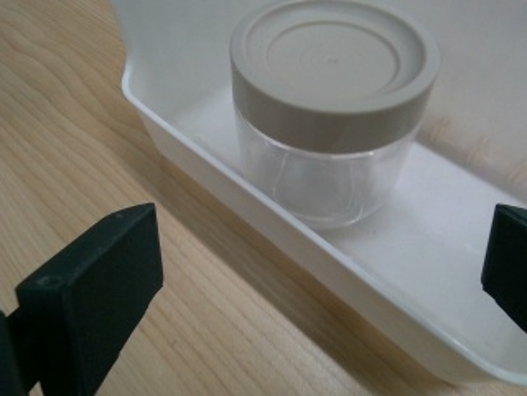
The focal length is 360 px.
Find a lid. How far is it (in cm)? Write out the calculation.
Position in the image: (336, 60)
Edges: (233, 76), (433, 76)
Apparent size = 433 - 233 = 200 px
True size ≈ 7.0 cm
Depth = focal length * true size / apparent size = 360 * 7.0 / 200 = 12.6 cm
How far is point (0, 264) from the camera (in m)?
0.177
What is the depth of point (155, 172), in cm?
21.3
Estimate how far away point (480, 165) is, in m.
0.211
